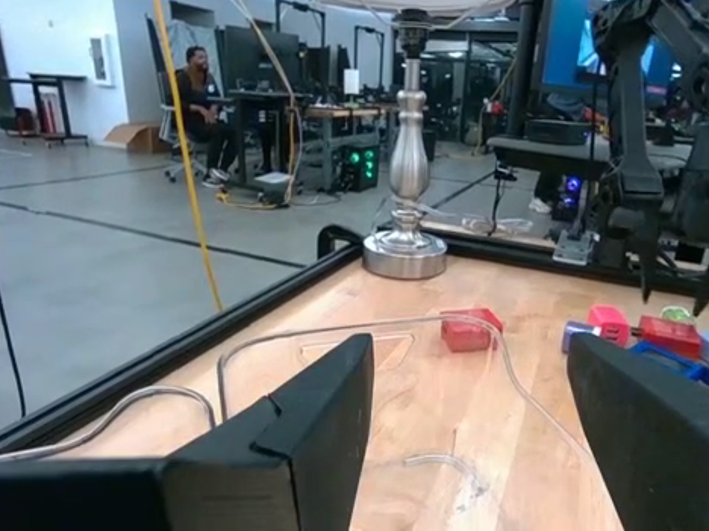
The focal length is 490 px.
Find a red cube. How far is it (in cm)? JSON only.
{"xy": [673, 335], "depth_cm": 49.0}
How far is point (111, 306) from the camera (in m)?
2.301
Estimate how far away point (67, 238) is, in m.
3.125
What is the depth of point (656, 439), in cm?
7.3
